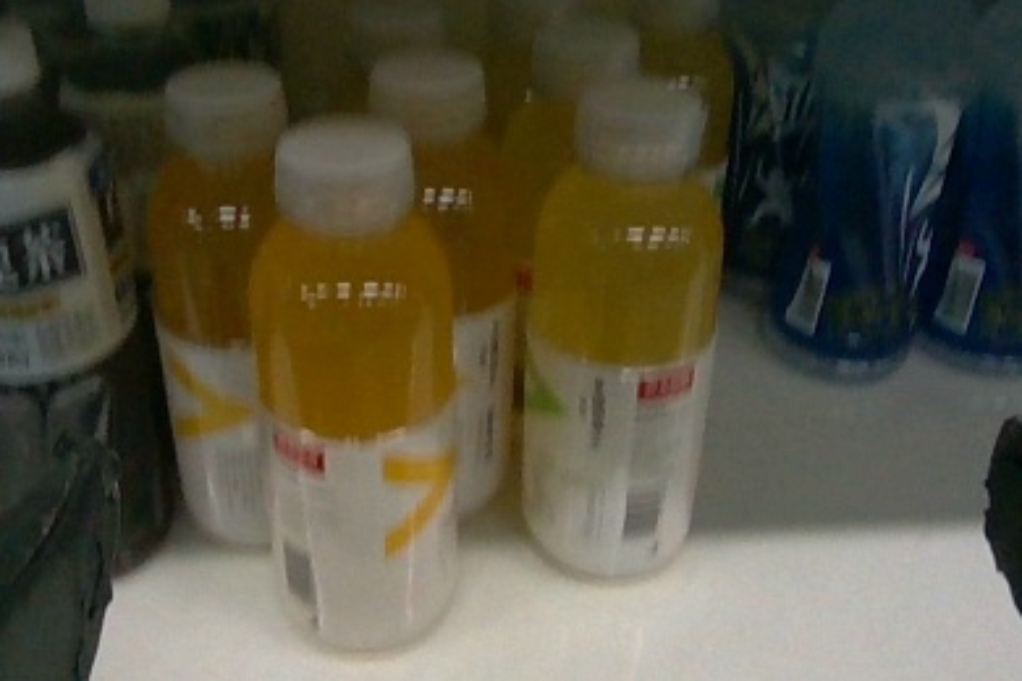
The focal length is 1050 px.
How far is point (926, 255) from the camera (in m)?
0.488
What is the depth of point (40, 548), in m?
0.082
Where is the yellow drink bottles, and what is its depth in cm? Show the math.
Pixel: (352, 365)
Opposite edges: (258, 388), (454, 381)
Span in the image = sqrt((454 - 258)^2 + (388 - 381)^2) = 196 px
True span: about 6.0 cm
Depth = focal length * true span / span in the image = 1050 * 6.0 / 196 = 32.1 cm
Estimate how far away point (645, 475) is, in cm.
36.3
